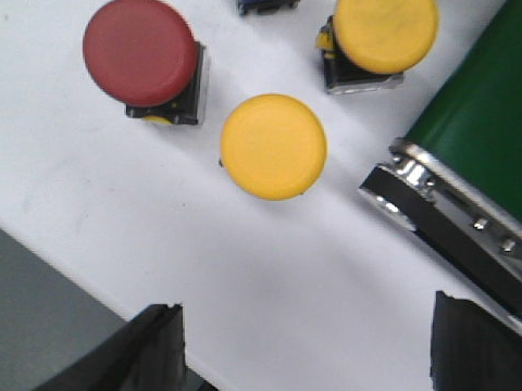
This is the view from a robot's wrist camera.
Operator: If a push sent the red button seen at column 138, row 47 sliding away from the yellow button seen at column 274, row 139, which direction would it head from the camera's viewpoint, right or left?
Robot: left
Operator: If the wrist camera were aimed at the red button seen at column 138, row 47, which way should it pan to aim at the yellow button seen at column 274, row 139, left or right?
Robot: right
